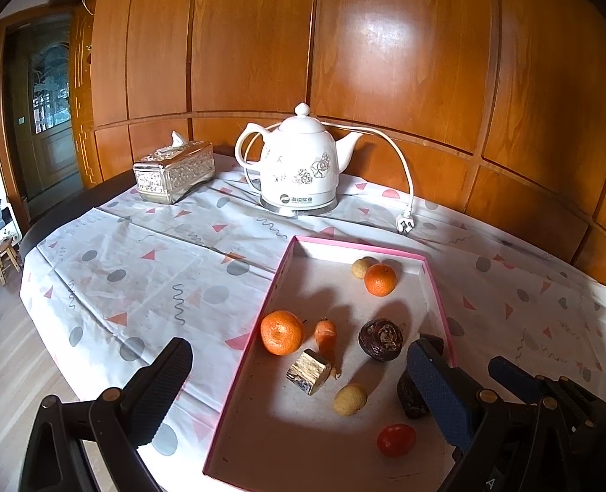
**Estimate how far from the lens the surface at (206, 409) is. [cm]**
Approximately 17.2 centimeters.

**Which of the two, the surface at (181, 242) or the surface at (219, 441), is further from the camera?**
The surface at (181, 242).

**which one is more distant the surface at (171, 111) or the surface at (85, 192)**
The surface at (171, 111).

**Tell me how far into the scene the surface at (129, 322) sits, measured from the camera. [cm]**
Approximately 23.3 centimeters.

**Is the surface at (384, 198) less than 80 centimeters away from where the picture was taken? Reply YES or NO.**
YES.

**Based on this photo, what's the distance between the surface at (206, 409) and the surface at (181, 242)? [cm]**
Approximately 27.1 centimeters.

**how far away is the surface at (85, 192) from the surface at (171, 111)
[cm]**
Approximately 36.9 centimeters.

